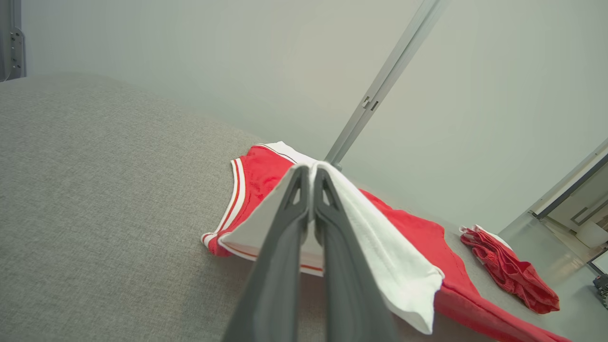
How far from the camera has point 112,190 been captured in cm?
21.5

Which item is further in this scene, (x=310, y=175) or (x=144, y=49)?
(x=144, y=49)

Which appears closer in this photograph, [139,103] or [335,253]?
[335,253]

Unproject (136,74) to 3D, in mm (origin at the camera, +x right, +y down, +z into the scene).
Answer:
(-475, -274, 634)

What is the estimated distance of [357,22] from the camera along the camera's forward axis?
601mm

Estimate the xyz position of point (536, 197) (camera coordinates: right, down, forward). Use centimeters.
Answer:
(102.3, 11.7, 98.4)

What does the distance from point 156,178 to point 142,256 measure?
9.3cm

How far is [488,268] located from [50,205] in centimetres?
64.9

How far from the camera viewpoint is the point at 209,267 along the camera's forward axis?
204mm

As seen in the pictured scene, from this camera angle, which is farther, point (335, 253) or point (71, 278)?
point (71, 278)

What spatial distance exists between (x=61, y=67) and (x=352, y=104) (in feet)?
2.787

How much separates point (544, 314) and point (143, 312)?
2.223ft

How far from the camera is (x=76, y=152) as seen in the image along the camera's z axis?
0.745 feet

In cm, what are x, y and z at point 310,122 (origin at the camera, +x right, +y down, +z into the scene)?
(2.1, -15.8, 74.0)

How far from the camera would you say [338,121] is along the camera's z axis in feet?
2.441

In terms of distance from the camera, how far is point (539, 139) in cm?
83.7

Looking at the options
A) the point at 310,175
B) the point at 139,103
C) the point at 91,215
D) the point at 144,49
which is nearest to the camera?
the point at 310,175

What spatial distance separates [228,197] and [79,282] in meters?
0.145

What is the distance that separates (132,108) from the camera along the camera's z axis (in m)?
0.330

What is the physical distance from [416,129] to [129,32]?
0.893m

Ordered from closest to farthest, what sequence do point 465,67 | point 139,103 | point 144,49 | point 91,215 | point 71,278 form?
point 71,278 → point 91,215 → point 139,103 → point 144,49 → point 465,67

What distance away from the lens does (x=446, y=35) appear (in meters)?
0.634

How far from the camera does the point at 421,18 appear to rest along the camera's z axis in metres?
0.606
